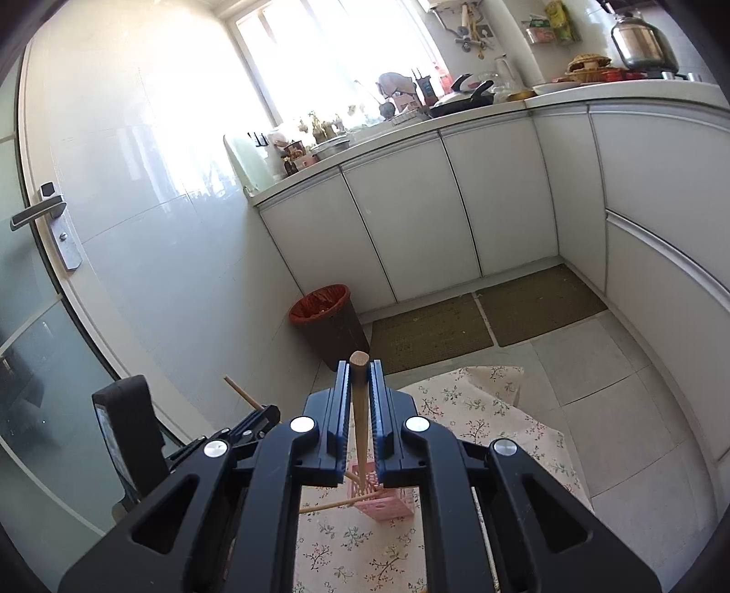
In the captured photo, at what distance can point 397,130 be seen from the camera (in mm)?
894

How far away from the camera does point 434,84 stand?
119.0 cm

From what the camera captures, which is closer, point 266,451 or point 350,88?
point 266,451

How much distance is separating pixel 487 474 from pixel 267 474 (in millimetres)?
55

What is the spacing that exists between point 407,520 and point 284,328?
876 mm

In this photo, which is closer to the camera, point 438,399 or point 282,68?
point 438,399

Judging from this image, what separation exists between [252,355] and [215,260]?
1.107 feet

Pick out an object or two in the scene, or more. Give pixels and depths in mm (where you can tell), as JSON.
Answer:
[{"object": "pink holder", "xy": [388, 504], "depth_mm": 327}, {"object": "handle", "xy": [39, 215]}]

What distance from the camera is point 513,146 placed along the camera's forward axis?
2.811ft

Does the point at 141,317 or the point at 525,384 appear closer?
the point at 141,317

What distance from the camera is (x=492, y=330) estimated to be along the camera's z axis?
1002mm

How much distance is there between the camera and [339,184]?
40.87 inches

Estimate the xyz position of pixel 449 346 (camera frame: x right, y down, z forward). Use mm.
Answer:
(342, 176, 1038)

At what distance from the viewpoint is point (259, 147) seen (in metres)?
1.250

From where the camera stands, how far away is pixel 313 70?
1303 mm

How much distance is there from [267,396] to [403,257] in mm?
770

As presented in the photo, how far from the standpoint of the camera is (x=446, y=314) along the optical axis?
1205 millimetres

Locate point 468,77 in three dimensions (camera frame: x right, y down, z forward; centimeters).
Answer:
(49.0, -101.3, 90.3)
